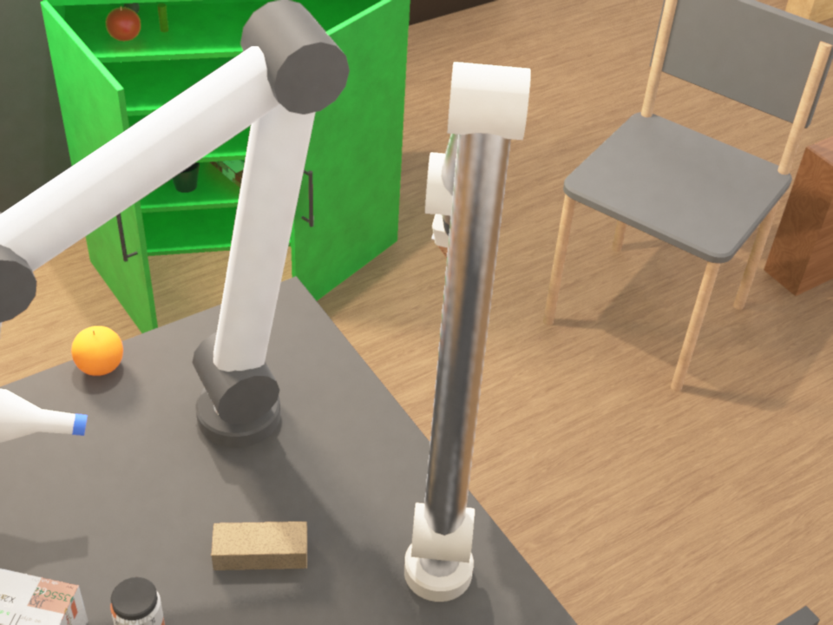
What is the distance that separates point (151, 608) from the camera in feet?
5.091

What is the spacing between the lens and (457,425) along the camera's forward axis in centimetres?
151.2

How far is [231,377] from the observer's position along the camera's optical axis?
1.801 metres

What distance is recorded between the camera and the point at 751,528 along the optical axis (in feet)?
8.785

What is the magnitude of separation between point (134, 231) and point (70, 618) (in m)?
1.292

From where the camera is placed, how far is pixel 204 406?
74.79 inches

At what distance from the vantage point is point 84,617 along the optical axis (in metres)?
1.633

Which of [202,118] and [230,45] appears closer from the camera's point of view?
[202,118]

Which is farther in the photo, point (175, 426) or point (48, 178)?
point (48, 178)

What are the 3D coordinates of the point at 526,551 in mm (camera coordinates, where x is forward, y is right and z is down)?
(2601, 243, 529)

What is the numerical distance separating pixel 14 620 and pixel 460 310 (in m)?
0.723

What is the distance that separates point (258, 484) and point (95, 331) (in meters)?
0.389

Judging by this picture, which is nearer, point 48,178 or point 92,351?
point 92,351

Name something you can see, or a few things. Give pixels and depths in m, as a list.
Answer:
- jar [136,603]: 1.550 m

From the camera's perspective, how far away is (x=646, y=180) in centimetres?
283.8

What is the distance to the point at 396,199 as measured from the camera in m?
3.213

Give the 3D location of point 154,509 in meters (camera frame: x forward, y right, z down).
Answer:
(1.793, -0.399, 0.300)

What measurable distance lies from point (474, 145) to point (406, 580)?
722mm
